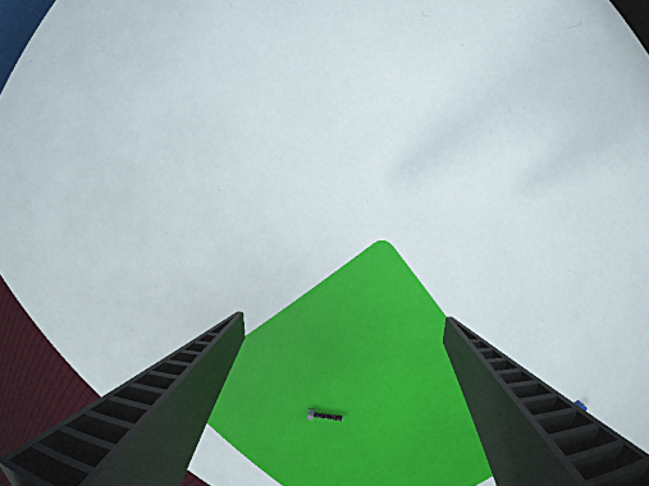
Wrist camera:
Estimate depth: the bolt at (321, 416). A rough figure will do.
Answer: 28 cm
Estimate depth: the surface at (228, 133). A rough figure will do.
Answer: 24 cm
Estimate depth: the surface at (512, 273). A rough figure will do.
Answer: 25 cm
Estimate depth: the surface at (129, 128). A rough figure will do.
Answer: 25 cm
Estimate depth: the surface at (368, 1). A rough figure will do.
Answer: 21 cm
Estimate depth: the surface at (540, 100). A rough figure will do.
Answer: 22 cm
